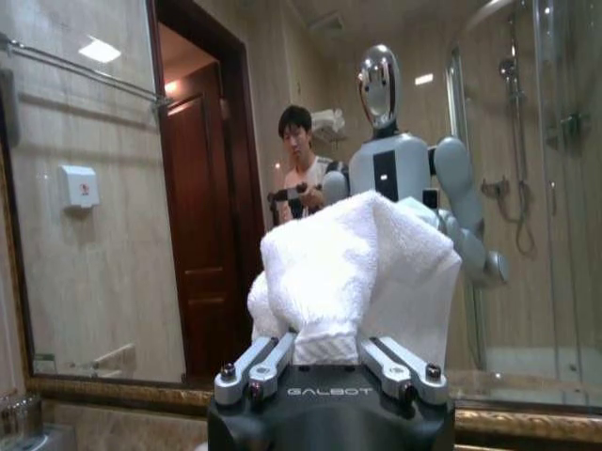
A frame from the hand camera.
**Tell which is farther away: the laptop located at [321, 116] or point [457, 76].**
No laptop in this image.

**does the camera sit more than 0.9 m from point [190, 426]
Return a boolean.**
False

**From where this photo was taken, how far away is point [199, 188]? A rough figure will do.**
Roughly 2.1 m.

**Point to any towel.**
[353, 272]

